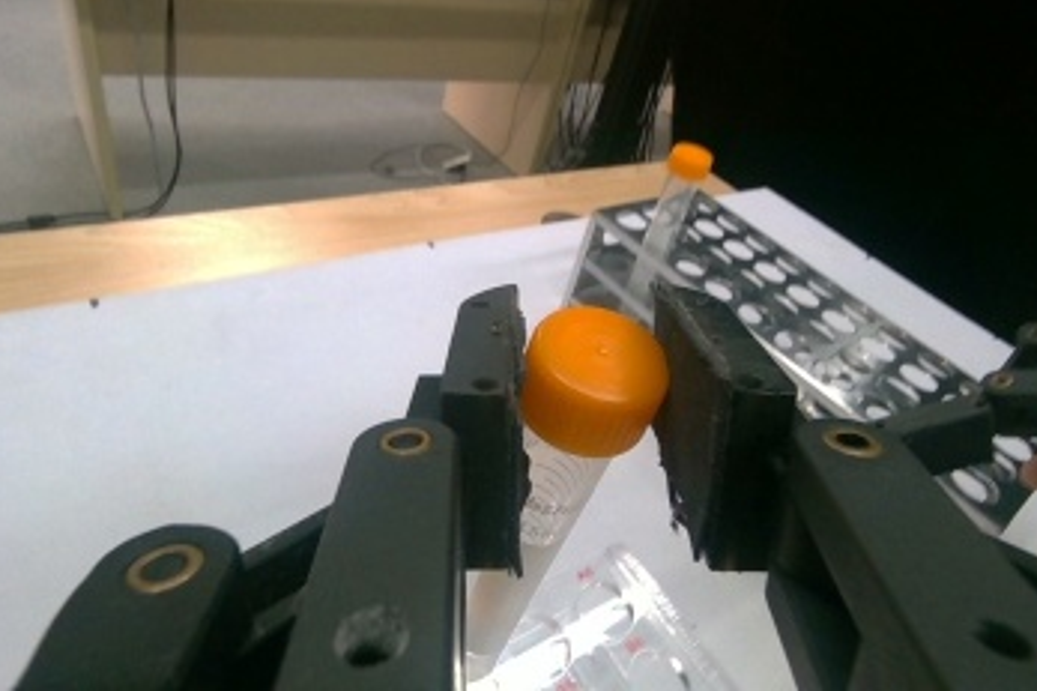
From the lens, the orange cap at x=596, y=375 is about 10 centimetres away.
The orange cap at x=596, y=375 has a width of 2 centimetres.
